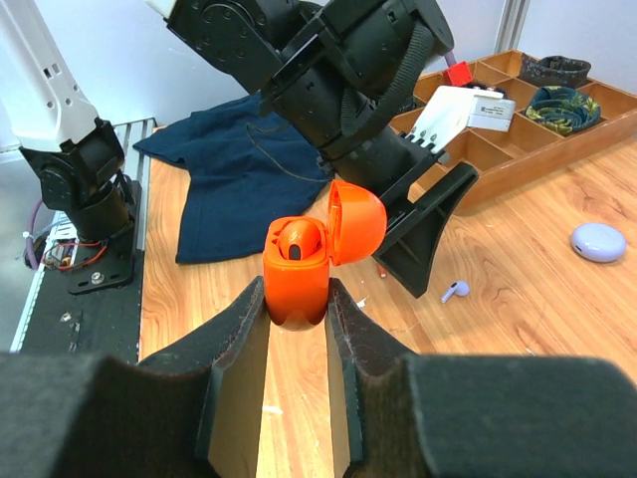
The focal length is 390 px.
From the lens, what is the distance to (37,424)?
0.030 metres

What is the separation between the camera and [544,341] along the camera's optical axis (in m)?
0.352

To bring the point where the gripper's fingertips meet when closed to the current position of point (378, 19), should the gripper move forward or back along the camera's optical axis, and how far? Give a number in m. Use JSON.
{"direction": "forward", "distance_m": 0.079}

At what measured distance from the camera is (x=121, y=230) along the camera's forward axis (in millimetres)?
484

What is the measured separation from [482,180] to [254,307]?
419 millimetres

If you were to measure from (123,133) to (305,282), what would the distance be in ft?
2.299

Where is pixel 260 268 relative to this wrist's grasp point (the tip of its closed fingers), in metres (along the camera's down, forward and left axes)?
(0.017, 0.294, 0.057)

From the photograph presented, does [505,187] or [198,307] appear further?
[505,187]

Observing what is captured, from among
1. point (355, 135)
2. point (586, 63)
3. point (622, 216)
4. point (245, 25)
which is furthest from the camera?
point (586, 63)

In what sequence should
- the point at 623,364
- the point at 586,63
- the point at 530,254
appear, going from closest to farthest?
the point at 623,364, the point at 530,254, the point at 586,63

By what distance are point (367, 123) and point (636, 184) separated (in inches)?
17.44

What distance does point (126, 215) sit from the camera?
1.618 feet

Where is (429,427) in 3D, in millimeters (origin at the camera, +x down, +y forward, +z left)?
(16, 32, -9)

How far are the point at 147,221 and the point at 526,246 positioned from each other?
0.471 meters

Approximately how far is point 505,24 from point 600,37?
0.683ft

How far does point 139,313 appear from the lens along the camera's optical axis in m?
0.411

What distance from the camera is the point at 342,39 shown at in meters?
0.242

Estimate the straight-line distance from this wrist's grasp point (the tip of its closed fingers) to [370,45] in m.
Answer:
0.166

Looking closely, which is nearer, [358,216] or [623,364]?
[358,216]

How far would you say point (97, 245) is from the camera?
1.564 ft

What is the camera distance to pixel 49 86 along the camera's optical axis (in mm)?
351

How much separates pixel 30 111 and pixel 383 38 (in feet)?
1.085

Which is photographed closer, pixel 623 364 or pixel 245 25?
pixel 245 25

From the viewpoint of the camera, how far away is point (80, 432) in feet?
0.109

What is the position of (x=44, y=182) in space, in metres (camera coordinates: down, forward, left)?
(-0.056, 0.400, 0.283)

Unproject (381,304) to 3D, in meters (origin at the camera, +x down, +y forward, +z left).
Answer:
(0.069, 0.395, -0.067)

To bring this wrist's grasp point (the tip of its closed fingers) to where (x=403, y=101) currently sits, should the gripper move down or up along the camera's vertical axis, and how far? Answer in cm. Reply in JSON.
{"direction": "up", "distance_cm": 10.6}
